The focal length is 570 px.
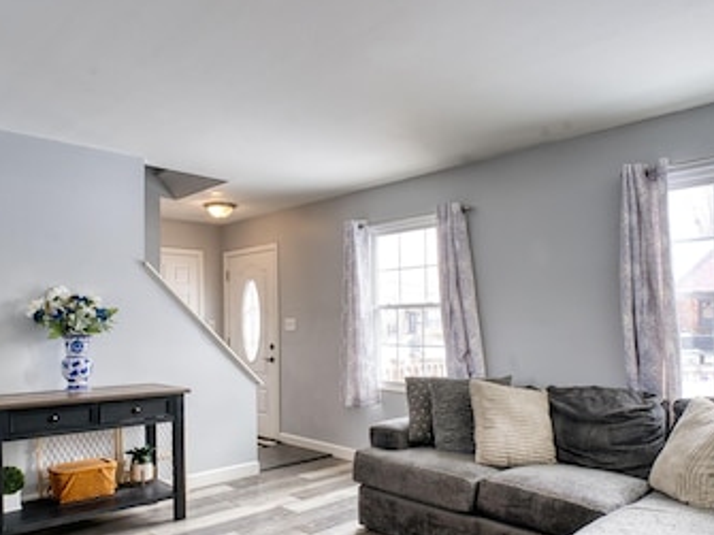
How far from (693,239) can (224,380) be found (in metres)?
3.32

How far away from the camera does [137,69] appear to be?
2739 millimetres

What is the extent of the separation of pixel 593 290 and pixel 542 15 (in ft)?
6.18

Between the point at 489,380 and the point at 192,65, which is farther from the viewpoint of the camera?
the point at 489,380

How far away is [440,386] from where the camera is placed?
141 inches

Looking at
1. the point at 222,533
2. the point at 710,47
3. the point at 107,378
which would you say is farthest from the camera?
the point at 107,378

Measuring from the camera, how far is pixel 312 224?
18.1 ft

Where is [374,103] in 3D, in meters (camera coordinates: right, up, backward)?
(0.08, 0.87, -3.19)

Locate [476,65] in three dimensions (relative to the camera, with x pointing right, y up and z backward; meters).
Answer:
(0.54, 0.92, -2.76)

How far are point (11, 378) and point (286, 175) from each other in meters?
2.45

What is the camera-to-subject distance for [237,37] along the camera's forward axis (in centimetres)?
247

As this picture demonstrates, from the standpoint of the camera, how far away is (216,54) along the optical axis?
2.61m

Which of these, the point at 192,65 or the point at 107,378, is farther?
the point at 107,378

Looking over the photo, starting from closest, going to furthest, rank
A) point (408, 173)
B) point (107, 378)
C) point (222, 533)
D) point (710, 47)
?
point (710, 47), point (222, 533), point (107, 378), point (408, 173)

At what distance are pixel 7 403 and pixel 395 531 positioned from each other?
223 centimetres

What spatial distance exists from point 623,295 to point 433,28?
1921 mm

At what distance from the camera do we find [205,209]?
18.5ft

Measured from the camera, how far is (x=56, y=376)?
3.55m

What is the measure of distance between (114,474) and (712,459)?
3241 mm

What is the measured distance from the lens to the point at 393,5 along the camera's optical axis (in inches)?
88.4

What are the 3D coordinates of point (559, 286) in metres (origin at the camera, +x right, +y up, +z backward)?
(1.32, -0.15, -3.81)

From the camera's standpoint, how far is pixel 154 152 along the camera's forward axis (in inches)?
156
